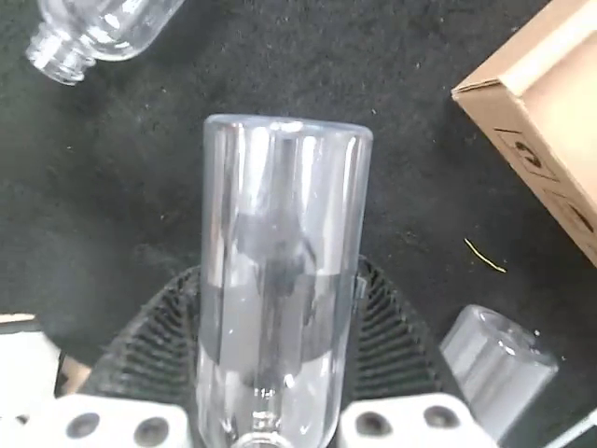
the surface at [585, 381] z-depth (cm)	20.6
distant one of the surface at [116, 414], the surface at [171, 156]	surface at [171, 156]
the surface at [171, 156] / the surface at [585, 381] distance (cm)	22.4
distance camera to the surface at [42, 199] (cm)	19.7
